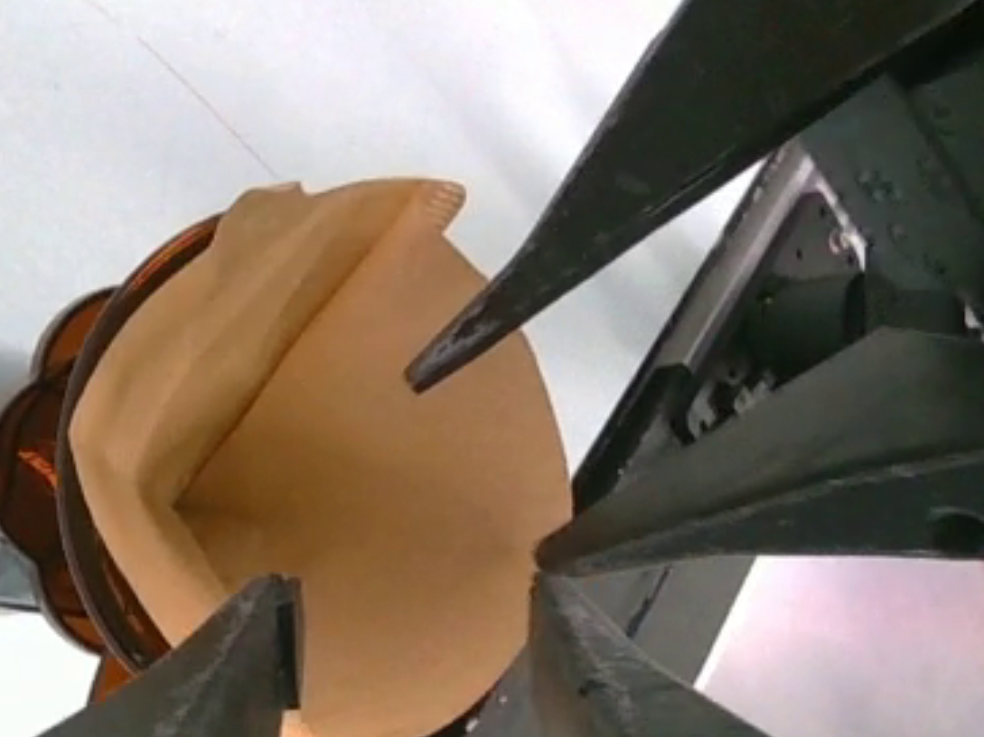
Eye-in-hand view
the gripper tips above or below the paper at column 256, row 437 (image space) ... Below.
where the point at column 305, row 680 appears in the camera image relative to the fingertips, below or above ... Below.
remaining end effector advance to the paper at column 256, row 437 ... 0.08 m.
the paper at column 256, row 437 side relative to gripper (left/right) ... Left.
